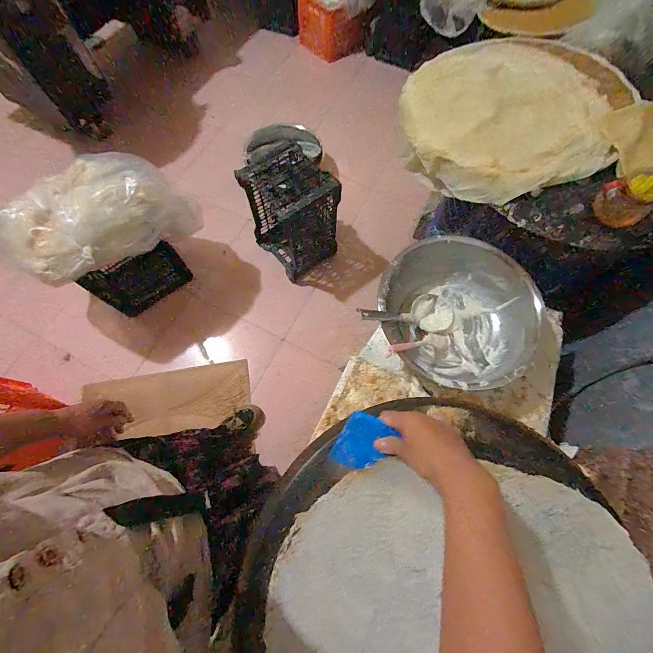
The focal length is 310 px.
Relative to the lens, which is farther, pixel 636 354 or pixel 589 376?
pixel 589 376

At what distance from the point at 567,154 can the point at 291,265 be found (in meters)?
1.148

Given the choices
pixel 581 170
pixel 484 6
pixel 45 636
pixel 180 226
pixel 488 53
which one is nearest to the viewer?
pixel 45 636

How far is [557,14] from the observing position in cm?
137.6

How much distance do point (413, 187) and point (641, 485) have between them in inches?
55.07

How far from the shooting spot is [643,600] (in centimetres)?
37.9

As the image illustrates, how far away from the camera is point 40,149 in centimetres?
98.9

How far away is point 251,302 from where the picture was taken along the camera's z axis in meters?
1.596

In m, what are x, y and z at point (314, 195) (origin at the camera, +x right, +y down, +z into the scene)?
(-0.053, -0.581, 1.391)

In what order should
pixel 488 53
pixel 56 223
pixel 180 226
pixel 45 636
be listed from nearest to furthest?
pixel 45 636, pixel 488 53, pixel 56 223, pixel 180 226

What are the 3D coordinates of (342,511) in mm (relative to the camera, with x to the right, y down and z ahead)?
(22, 258, 436)

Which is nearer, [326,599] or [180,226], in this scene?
[326,599]

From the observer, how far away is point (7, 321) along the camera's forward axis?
1280 millimetres

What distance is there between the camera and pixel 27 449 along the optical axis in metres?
0.517

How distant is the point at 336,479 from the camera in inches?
17.69

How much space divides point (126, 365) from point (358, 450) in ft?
4.720

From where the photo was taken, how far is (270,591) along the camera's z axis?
40.3 centimetres

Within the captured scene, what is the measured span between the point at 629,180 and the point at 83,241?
144.1 cm

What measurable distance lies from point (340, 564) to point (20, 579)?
13.74 inches

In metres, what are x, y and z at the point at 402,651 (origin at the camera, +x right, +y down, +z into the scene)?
(0.091, 0.389, 0.375)

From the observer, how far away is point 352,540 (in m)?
0.427

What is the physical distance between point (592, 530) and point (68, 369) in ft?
5.840

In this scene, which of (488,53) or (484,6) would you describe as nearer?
(488,53)
